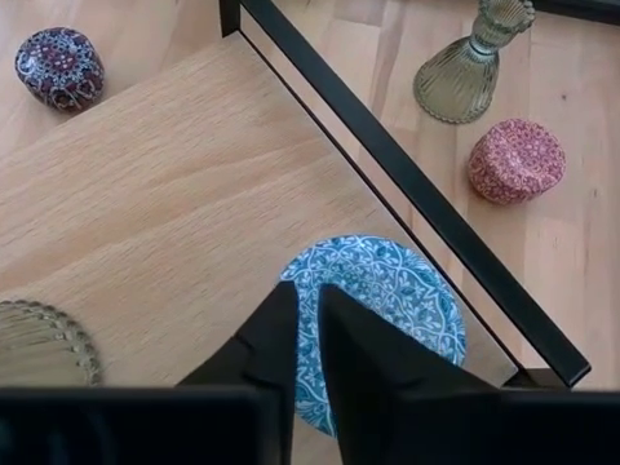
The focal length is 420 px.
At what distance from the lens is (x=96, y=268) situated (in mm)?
164

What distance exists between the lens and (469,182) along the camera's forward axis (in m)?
0.37

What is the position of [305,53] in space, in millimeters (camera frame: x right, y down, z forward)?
(-2, -71, 166)

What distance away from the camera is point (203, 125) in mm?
190

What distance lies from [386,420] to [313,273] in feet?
0.21

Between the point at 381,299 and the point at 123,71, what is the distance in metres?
0.35

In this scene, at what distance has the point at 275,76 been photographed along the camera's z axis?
0.660ft

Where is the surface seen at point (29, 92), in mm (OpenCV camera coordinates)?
(-245, -123, 344)

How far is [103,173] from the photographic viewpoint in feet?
0.58

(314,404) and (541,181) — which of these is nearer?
(314,404)

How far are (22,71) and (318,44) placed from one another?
254 mm

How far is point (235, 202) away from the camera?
17.8 centimetres

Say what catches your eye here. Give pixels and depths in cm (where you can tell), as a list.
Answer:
- round blue patterned candle holder (390,310)
- purple patterned holder (61,67): 31.3 cm
- rounded pink holder (517,163): 32.9 cm

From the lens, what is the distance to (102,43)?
0.37 metres

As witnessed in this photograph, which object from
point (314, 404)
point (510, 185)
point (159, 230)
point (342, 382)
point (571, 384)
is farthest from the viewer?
point (510, 185)

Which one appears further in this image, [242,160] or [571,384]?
[242,160]

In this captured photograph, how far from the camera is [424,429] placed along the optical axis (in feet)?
0.17

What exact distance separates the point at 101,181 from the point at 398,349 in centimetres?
15.4
